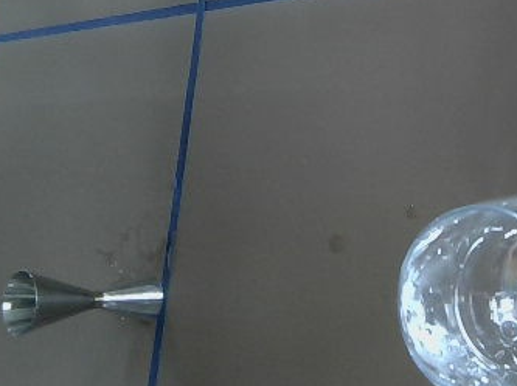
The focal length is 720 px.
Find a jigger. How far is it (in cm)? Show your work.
Location: (34, 299)
Opposite edges: (2, 305), (157, 284)
Size in the image = sqrt((157 - 2)^2 + (305 - 284)^2) = 156 px
Real size ≈ 12.3 cm
Depth = focal length * real size / size in the image = 720 * 12.3 / 156 = 56.8 cm
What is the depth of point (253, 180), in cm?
56.8
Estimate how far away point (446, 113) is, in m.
0.47
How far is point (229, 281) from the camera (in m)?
0.57
